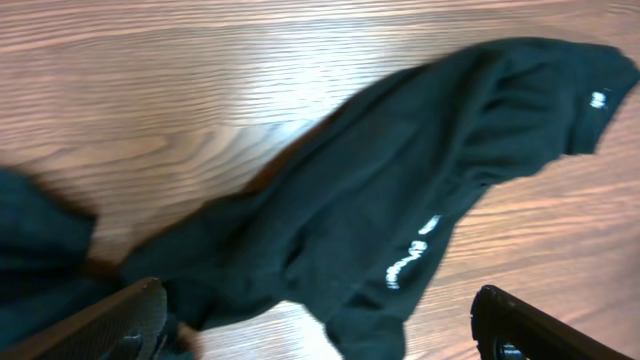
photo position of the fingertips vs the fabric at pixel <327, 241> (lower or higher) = lower
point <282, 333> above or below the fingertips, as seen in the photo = below
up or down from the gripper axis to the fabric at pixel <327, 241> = down
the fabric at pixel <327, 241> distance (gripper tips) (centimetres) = 18.1
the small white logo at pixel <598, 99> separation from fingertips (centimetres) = 43.8
